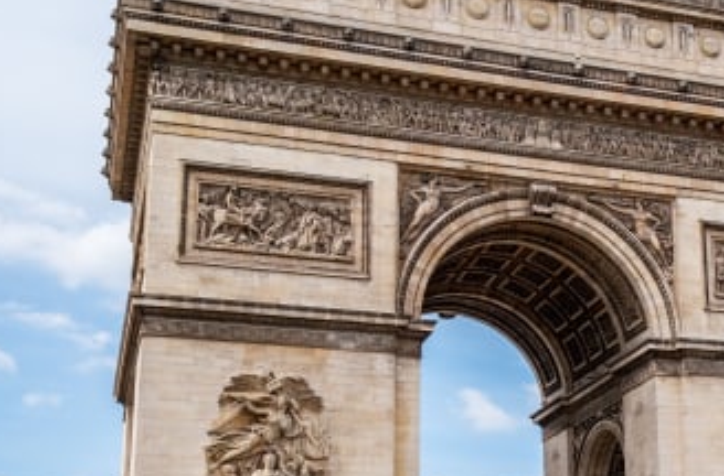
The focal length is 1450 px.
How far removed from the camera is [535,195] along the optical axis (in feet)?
95.5

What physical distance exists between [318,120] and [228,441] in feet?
21.6

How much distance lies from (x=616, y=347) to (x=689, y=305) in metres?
2.40

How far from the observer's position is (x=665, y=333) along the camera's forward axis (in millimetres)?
29030

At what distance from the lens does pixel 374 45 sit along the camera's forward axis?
28485 millimetres

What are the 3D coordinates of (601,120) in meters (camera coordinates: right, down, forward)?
(4.98, -2.47, 30.01)

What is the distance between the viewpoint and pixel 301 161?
92.0 feet

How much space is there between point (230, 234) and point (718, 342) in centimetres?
1003

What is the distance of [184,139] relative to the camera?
27.4 metres

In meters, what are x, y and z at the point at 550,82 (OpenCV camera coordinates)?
(3.83, -3.17, 29.37)

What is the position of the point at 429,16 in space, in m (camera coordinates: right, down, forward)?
(1.39, -4.55, 29.97)

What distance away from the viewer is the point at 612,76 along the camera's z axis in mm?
29798

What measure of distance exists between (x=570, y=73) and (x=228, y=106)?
23.0 feet

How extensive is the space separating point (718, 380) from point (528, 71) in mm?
7352

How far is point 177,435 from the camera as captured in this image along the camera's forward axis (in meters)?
25.6

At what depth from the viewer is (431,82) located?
94.8 ft

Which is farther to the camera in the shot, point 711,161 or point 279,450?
point 711,161

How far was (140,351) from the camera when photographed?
26286mm

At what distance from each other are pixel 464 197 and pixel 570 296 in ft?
15.0
